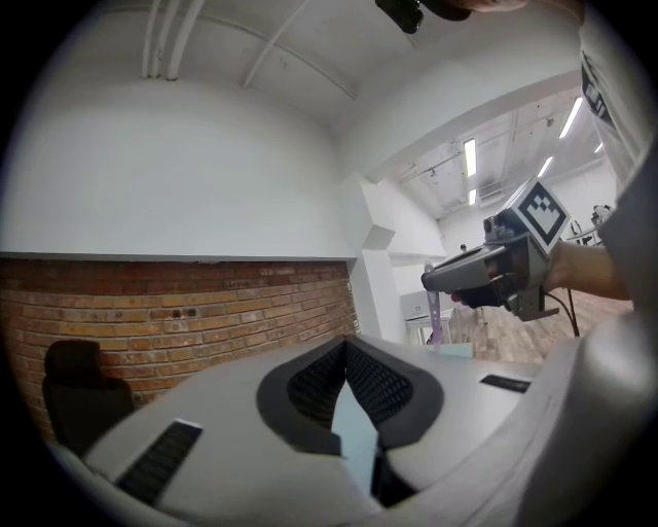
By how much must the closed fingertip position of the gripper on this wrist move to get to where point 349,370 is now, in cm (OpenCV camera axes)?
(0.2, 2.2, -1.6)

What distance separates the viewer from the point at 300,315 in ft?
2.892

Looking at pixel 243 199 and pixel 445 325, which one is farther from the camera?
pixel 445 325

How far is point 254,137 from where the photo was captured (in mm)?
825

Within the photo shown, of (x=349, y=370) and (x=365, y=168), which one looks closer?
(x=349, y=370)

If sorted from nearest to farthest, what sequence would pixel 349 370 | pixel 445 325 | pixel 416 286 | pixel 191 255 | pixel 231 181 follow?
pixel 349 370 < pixel 191 255 < pixel 231 181 < pixel 445 325 < pixel 416 286

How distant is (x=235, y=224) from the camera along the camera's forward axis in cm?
64.6

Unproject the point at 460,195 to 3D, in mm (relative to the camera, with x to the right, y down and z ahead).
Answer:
(3507, -1836, 3440)

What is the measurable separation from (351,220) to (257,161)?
0.784m

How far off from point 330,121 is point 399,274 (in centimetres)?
206.7

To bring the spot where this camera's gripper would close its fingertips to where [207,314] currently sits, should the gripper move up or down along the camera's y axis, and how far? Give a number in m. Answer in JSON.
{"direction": "down", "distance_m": 0.188}

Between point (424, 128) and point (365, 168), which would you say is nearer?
point (424, 128)

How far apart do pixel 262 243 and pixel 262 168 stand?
1.639 feet

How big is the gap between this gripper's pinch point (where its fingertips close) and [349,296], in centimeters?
110.7

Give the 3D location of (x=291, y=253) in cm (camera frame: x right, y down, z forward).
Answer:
(-22.9, -3.8, 81.4)

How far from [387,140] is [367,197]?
1.680 feet

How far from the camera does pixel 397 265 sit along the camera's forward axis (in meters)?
1.933

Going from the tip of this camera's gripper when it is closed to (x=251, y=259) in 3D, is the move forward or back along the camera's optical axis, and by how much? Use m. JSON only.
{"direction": "forward", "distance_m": 0.591}

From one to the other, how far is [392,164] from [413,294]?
1.167 m

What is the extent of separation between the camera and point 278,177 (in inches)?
34.70

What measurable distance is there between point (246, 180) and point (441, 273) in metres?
0.946

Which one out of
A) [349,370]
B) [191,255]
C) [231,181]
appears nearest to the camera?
[349,370]

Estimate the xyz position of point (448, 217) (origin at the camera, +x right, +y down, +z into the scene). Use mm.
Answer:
(3619, -1365, 4171)

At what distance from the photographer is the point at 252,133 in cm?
81.6

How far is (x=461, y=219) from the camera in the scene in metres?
3.928

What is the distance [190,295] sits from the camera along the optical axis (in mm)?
535

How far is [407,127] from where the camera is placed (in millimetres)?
901
